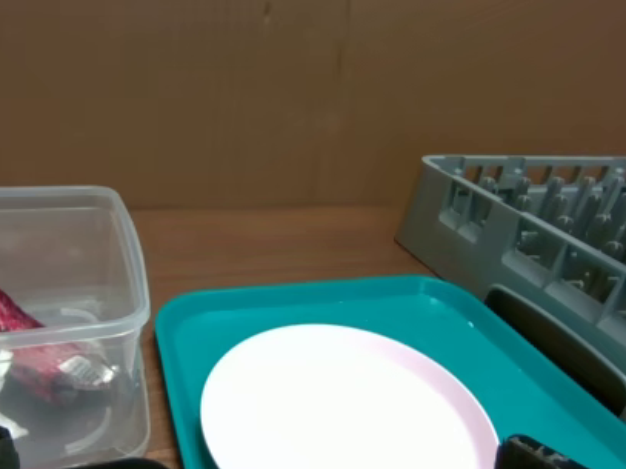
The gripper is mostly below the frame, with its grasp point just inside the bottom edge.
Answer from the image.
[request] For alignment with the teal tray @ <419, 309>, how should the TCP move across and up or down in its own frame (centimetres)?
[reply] 15.1 centimetres right, 16.2 centimetres down
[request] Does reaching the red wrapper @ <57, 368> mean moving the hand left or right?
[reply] left
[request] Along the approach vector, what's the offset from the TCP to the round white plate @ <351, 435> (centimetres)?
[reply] 17.3 centimetres
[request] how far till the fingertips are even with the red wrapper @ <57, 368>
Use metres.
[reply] 0.130 metres
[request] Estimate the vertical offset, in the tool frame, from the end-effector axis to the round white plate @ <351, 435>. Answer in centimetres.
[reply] 15.9 centimetres down
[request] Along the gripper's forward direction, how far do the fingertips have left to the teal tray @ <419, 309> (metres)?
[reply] 0.340 metres
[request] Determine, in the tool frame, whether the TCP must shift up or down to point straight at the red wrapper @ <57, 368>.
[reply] down
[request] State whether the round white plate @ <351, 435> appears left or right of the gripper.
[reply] right
